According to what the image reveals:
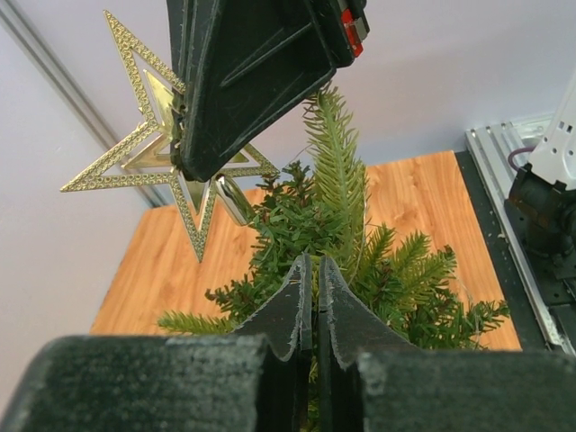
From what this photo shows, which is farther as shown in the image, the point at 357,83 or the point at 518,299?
the point at 357,83

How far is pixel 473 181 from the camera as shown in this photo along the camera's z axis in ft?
2.261

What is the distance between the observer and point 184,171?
0.508 feet

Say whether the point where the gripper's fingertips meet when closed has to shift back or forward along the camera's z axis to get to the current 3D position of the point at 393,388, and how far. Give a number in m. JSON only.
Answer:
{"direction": "back", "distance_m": 0.117}

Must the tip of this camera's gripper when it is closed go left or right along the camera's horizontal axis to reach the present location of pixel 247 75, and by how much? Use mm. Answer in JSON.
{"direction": "left", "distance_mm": 27}

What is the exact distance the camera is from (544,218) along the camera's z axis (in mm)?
460

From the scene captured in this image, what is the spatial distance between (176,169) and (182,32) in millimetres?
53

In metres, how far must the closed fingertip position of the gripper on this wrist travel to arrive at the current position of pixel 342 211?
0.030

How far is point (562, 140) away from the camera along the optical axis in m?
0.417

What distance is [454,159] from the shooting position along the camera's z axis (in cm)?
73.3

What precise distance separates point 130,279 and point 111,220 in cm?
13.8

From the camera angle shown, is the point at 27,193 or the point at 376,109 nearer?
the point at 27,193

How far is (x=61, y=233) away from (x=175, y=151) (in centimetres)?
67.3

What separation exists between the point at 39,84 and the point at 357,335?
32.80 inches

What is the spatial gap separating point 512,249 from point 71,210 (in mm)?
765

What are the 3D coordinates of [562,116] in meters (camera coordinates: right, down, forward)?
(0.310, -0.113, 0.414)

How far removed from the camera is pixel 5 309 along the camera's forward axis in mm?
604

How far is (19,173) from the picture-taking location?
0.663 m

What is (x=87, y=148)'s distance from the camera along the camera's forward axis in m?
0.812

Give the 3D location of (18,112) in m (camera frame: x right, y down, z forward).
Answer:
(-0.446, -0.171, 0.679)

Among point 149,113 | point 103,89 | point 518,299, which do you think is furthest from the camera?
point 103,89

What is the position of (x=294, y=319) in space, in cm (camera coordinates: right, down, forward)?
(0.2, 2.3, 8.8)

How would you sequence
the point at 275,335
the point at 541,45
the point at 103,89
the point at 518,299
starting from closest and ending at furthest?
1. the point at 275,335
2. the point at 518,299
3. the point at 541,45
4. the point at 103,89

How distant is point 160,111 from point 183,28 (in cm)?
3.5

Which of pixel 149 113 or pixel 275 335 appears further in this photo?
pixel 149 113

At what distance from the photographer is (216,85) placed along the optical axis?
15.0 cm

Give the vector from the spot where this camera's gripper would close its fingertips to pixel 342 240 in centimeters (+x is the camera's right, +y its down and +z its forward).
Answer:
(1.3, -0.8, 2.1)
